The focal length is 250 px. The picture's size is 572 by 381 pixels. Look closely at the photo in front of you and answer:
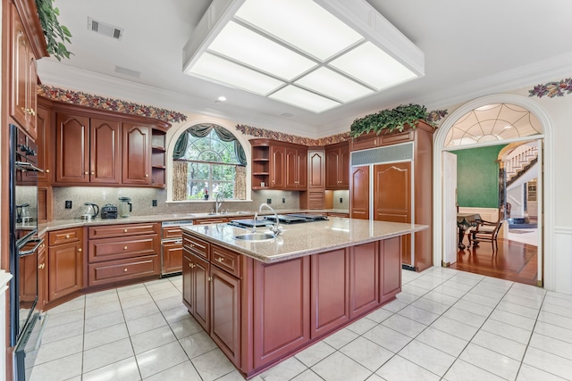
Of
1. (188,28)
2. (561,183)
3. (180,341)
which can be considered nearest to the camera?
(180,341)

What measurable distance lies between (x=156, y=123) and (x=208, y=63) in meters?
2.03

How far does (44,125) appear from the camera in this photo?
3039 mm

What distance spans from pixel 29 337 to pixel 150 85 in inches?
143

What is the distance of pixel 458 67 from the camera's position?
349cm

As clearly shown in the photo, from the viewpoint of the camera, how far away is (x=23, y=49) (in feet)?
5.23

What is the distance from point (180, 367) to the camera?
1.87 m

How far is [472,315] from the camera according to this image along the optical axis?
2.65m

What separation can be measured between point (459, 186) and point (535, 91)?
231 inches

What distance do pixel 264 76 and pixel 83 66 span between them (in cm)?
271

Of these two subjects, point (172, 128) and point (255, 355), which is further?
point (172, 128)

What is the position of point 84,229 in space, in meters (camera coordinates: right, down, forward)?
(-2.54, 0.50, 3.19)

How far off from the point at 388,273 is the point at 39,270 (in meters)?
3.65

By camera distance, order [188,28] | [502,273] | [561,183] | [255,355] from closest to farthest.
[255,355] < [188,28] < [561,183] < [502,273]

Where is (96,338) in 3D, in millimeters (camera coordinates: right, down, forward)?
(-1678, 1311, 2238)

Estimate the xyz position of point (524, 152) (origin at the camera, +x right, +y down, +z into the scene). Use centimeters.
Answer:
(829, -134, 881)

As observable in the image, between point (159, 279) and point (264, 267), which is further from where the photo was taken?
point (159, 279)

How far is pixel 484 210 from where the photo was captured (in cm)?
801

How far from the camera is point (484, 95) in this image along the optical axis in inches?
152

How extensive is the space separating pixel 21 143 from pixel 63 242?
1.95 m

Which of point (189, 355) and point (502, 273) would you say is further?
point (502, 273)

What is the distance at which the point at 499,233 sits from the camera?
725 cm

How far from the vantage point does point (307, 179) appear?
19.7 ft
